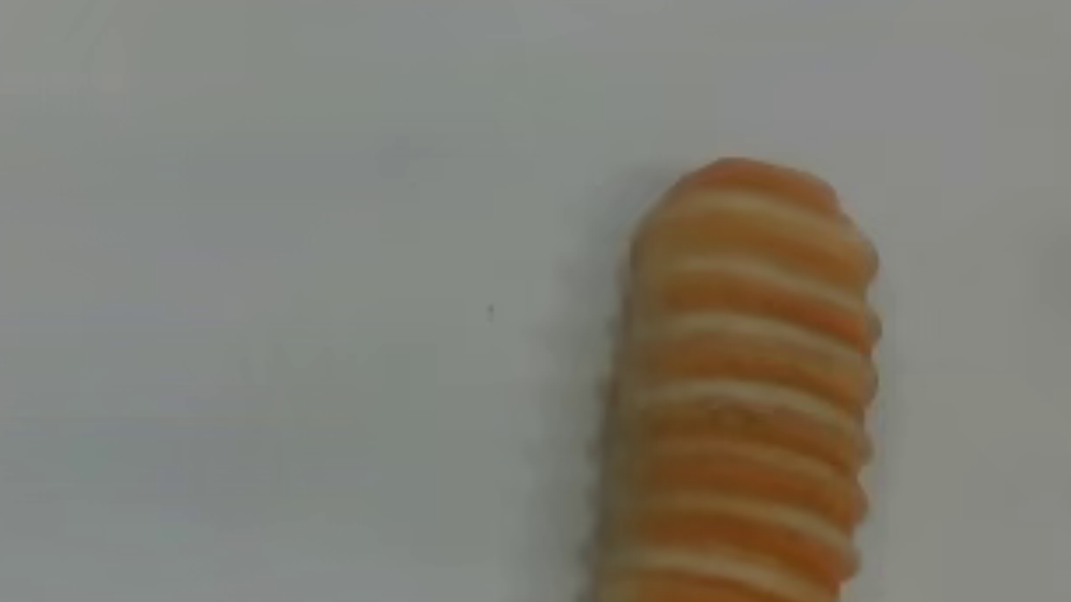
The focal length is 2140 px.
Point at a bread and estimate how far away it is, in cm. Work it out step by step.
Location: (750, 327)
Endpoints: (609, 429), (867, 452)
Size in pixels = sqrt((867 - 609)**2 + (452 - 429)**2) = 259 px
Physical size ~ 6.2 cm
Distance = focal length * physical size / size in pixels = 2140 * 6.2 / 259 = 51.2 cm
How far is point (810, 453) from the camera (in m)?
0.510
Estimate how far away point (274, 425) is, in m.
0.548
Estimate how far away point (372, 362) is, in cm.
55.8
